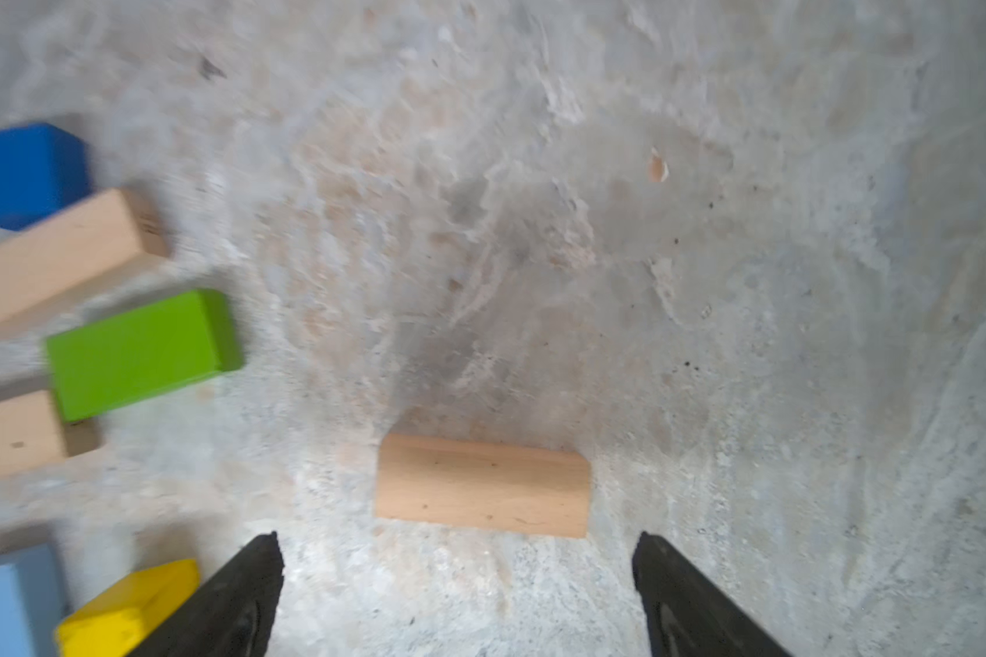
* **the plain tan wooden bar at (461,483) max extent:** 74 mm
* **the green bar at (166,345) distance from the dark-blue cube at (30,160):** 79 mm
